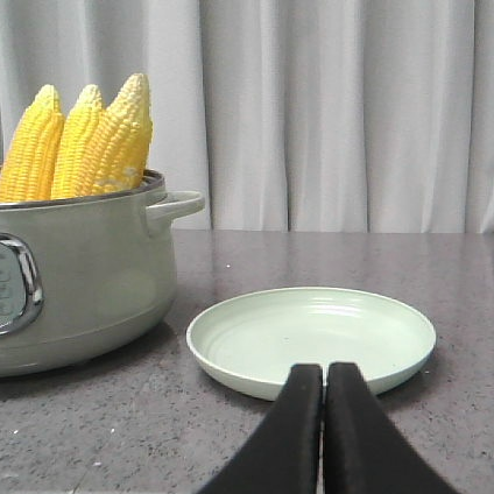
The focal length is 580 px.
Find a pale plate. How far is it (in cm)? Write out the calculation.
Position in the image: (247, 340)
Opposite edges: (190, 348), (435, 335)
Size in the image = sqrt((435 - 190)^2 + (348 - 335)^2) = 245 px
Actual size ≈ 18.9 cm
Distance from the camera = focal length * actual size / size in the image = 580 * 18.9 / 245 = 44.7 cm
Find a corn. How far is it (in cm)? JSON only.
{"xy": [27, 171], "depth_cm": 53.2}
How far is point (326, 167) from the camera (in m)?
0.909
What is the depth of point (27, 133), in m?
0.543
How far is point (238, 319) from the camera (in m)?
0.514
